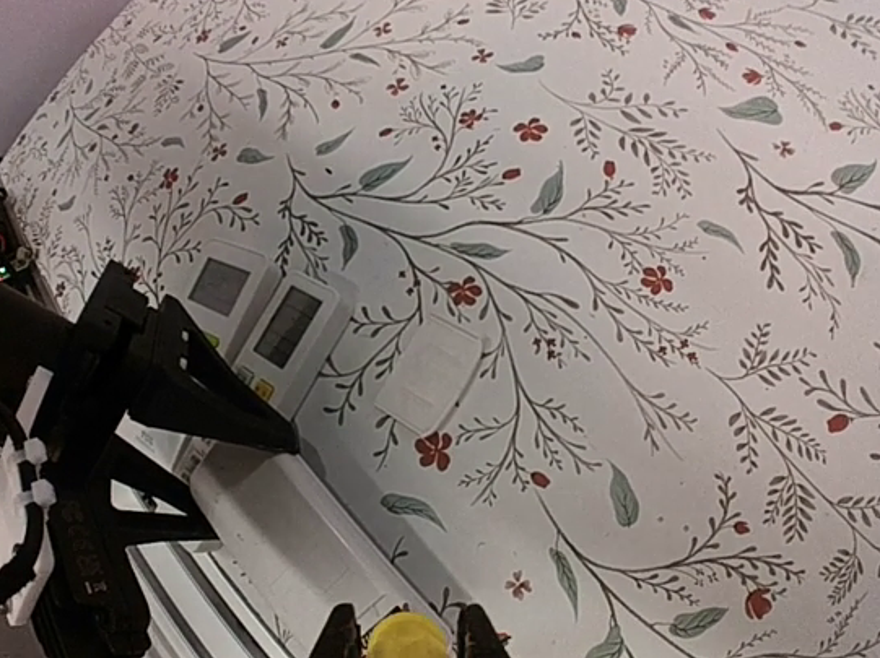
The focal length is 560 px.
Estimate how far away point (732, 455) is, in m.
0.192
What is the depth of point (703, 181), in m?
0.228
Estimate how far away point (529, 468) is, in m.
0.222
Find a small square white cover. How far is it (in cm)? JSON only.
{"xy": [438, 363], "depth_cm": 25.0}
